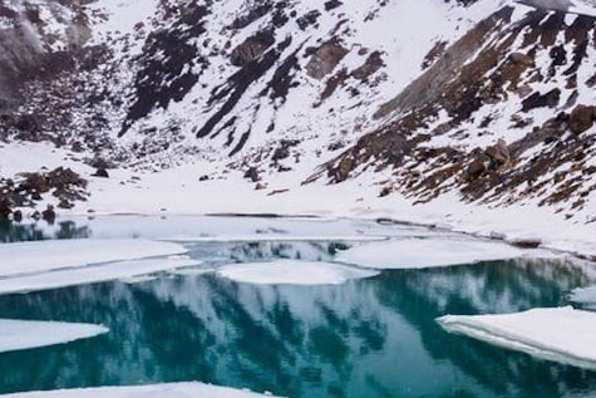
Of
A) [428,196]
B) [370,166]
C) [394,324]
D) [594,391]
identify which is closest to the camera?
[594,391]

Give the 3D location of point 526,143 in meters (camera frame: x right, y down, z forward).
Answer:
(19.87, -4.80, 56.92)

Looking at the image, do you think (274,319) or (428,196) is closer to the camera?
(274,319)

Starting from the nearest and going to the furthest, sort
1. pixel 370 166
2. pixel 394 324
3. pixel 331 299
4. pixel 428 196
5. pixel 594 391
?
1. pixel 594 391
2. pixel 394 324
3. pixel 331 299
4. pixel 428 196
5. pixel 370 166

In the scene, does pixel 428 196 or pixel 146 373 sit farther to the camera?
pixel 428 196

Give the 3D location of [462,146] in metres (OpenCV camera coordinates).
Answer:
(16.64, -5.31, 66.64)

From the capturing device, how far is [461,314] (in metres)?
21.6

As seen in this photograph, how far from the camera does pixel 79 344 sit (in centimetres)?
1853

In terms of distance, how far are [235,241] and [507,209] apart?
60.9 feet

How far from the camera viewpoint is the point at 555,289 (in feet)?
81.5

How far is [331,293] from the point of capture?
2554cm

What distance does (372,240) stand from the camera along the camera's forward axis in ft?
140

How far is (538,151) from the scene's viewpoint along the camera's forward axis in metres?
53.0

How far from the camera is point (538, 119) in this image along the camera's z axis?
6227cm

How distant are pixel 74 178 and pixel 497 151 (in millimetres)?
49509

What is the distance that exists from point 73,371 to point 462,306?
42.4ft

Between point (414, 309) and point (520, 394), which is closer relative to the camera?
point (520, 394)

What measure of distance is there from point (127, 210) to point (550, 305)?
59.3m

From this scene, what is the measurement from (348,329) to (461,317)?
3.48 metres

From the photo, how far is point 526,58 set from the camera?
2942 inches

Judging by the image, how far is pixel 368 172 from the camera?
74.3 m

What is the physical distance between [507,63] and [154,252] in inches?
2140

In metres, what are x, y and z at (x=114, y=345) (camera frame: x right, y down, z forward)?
(-4.99, 4.04, 18.60)
